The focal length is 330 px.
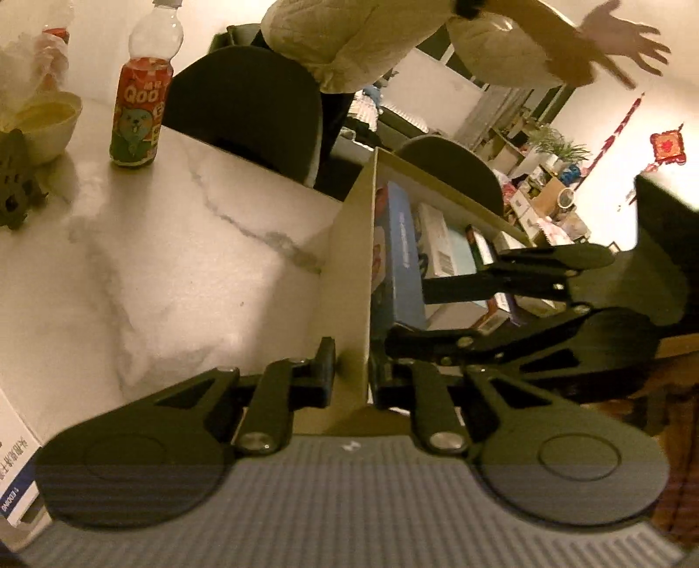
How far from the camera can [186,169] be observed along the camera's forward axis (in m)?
0.343

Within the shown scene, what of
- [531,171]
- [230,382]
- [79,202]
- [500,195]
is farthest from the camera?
[531,171]

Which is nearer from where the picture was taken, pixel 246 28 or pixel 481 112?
pixel 246 28

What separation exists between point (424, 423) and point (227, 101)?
2.461 ft

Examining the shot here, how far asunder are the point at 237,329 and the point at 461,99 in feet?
16.069

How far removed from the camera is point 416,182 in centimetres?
35.4

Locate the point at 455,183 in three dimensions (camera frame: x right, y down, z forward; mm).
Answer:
(265, -222, 785)

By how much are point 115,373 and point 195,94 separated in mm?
671

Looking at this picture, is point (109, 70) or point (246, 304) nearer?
point (246, 304)

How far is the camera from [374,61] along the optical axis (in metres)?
0.612

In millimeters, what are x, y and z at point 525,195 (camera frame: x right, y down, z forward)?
(1798, -777, 2958)

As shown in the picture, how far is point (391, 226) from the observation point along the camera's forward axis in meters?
0.240

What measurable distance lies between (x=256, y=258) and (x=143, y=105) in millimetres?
199

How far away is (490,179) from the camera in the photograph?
787 mm

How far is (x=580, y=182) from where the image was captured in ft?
8.469

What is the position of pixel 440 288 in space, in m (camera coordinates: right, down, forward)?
(0.060, 0.012, 0.215)

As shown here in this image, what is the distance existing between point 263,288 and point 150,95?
0.740 feet

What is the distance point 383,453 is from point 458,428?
0.061 feet

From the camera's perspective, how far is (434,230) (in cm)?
33.2

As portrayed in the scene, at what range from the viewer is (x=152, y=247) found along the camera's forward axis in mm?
249

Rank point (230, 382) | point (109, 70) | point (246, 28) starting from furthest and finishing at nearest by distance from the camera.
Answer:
point (246, 28) → point (109, 70) → point (230, 382)

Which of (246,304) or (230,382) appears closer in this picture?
(230,382)

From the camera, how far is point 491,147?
407.3 cm
